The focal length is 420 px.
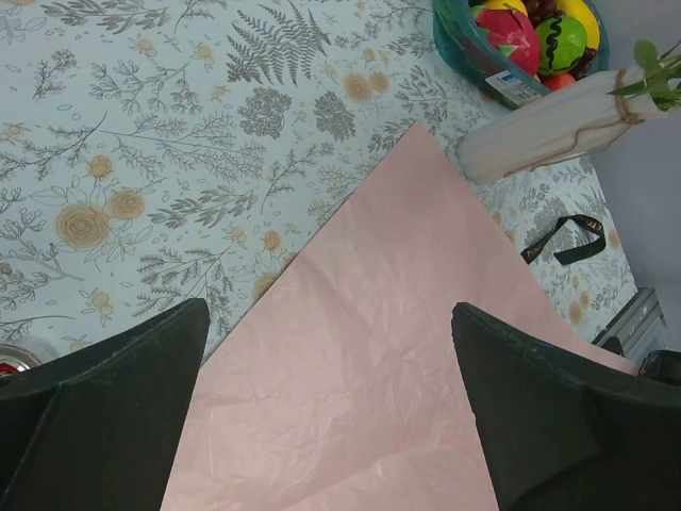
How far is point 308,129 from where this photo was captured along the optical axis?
486 millimetres

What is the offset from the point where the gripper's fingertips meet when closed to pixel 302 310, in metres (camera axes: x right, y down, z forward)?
(-0.030, 0.036, 0.299)

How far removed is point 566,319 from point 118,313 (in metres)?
0.675

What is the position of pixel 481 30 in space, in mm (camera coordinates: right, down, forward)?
(211, -323, 584)

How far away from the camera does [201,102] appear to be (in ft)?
1.393

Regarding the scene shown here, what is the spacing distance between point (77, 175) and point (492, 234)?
1.756ft

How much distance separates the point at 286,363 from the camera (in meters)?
0.430

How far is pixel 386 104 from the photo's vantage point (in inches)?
21.82

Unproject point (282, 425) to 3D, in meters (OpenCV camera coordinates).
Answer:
(-0.050, 0.167, 0.418)

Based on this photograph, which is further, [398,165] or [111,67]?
[398,165]

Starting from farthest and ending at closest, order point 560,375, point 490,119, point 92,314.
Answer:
point 490,119 > point 92,314 > point 560,375

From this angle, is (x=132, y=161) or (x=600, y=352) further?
(x=600, y=352)

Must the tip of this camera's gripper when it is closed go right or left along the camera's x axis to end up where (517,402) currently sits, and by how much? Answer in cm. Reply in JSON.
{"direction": "right", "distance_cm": 4.5}

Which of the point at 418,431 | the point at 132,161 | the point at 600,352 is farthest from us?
the point at 600,352

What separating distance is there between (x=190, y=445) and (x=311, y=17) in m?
0.495

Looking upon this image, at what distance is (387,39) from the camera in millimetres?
572

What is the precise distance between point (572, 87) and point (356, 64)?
25.8 cm

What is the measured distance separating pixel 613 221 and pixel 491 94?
395 mm

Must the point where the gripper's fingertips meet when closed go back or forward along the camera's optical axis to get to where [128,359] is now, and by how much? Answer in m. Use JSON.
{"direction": "back", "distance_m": 0.057}

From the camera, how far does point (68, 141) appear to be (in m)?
0.359

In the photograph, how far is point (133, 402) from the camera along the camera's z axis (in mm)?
96

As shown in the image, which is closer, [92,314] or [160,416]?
[160,416]

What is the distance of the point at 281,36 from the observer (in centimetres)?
48.4

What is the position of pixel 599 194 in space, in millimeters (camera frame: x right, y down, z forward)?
(526, -128, 812)

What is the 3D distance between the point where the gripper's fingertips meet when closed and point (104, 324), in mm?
285

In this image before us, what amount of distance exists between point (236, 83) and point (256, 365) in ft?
0.978

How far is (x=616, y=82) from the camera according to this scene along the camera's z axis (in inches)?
17.06
